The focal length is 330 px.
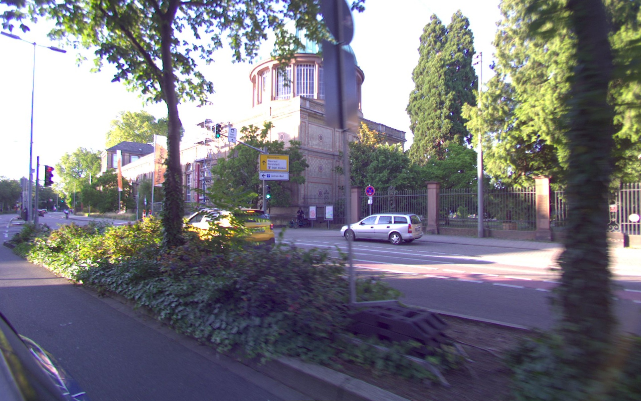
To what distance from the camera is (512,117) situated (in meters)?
16.3

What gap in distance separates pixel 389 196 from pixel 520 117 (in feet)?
28.9

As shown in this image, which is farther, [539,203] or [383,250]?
[539,203]

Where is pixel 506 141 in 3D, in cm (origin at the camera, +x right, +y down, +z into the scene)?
(931, -272, 1623)

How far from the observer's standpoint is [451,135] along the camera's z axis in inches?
1948

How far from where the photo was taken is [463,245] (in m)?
15.8

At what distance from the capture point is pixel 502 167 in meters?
16.9

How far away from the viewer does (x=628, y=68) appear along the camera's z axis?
2071mm

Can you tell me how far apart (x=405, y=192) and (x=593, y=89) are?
856 inches

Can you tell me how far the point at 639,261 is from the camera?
36.1 ft

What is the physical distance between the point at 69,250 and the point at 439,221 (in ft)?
59.6

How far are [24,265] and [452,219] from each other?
19132mm

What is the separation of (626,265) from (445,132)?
4182 cm

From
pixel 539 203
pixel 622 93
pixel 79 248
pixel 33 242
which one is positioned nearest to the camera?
pixel 622 93

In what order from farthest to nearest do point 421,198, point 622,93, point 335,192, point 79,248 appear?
point 335,192 → point 421,198 → point 79,248 → point 622,93

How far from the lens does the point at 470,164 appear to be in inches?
1244

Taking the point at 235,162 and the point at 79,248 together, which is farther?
the point at 235,162

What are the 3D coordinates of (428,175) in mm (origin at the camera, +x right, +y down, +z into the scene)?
(10809, -2157, 31778)

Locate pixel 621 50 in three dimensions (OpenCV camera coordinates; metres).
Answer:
(1.91, -0.90, 2.08)

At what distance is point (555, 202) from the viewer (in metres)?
17.0

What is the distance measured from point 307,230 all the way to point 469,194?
52.7ft

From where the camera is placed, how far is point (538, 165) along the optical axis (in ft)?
55.5

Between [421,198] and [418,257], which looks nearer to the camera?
[418,257]
